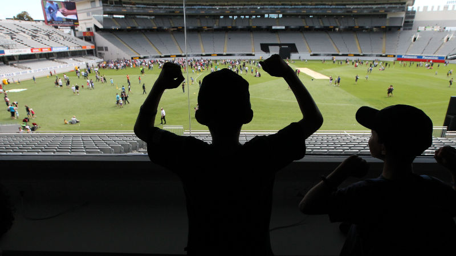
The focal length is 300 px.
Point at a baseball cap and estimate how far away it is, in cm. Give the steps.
Pixel: (399, 127)
Endpoints: (356, 111), (431, 139)
Span in pixels = √((431 - 356)² + (139 - 111)²) = 80 px
Real span ≈ 25.0 cm
Depth = focal length · real span / span in pixels = 300 · 25.0 / 80 = 93.8 cm
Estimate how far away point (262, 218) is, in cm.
90.3
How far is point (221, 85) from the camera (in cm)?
87.2
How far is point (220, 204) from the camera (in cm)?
88.2
